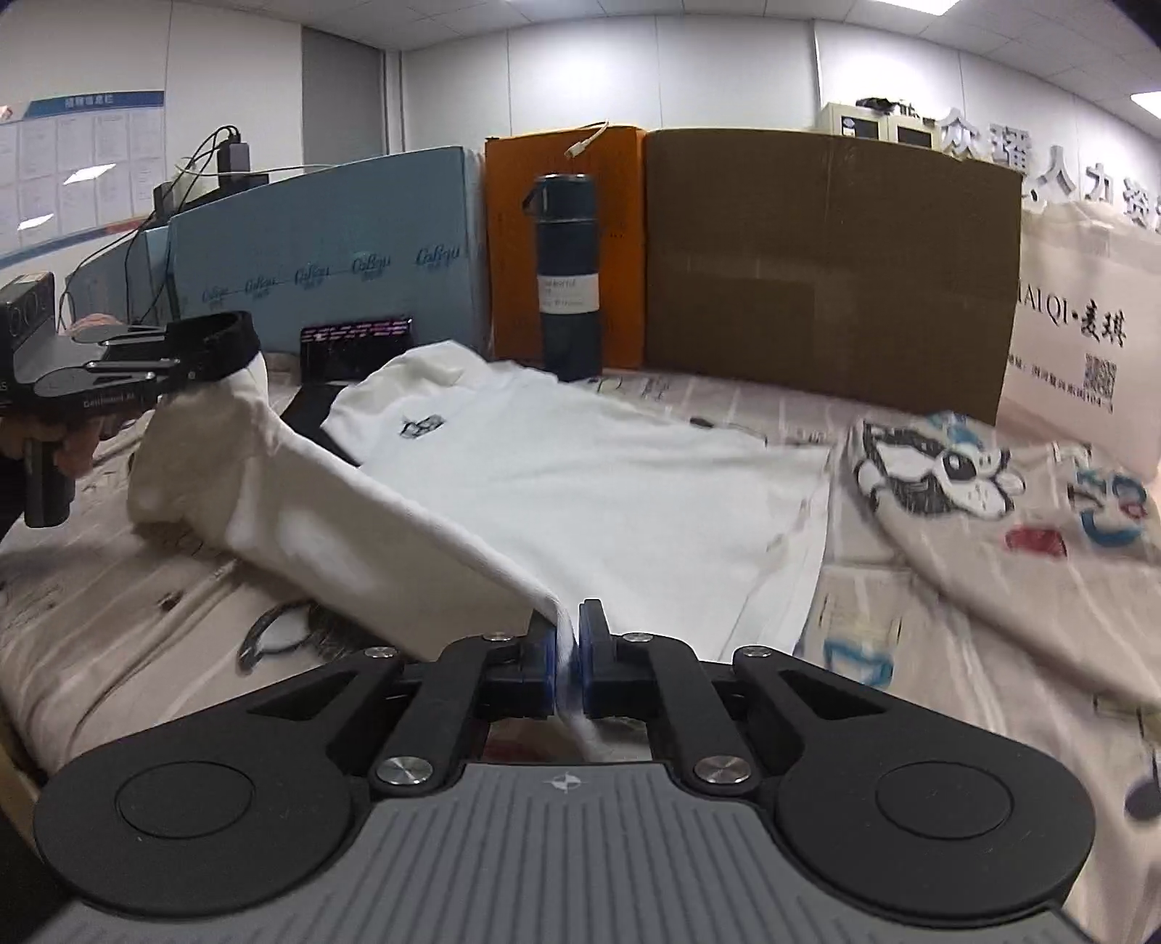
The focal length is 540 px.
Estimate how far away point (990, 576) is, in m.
0.209
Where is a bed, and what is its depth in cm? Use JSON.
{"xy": [109, 632], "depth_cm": 21.1}
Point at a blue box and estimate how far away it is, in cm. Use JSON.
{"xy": [326, 268], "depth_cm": 59.6}
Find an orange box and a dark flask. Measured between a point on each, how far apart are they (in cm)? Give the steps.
Orange box: pixel (511, 240), depth ≈ 60.3 cm
Dark flask: pixel (570, 290), depth ≈ 52.2 cm
Difference across the image ≈ 11.8 cm
Depth difference = 60.3 − 52.2 = 8.1 cm
Total distance = √(difference across the image² + depth difference²) = √(11.8² + 8.1²) = 14.3 cm
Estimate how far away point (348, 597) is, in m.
0.188
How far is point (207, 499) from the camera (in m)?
0.267
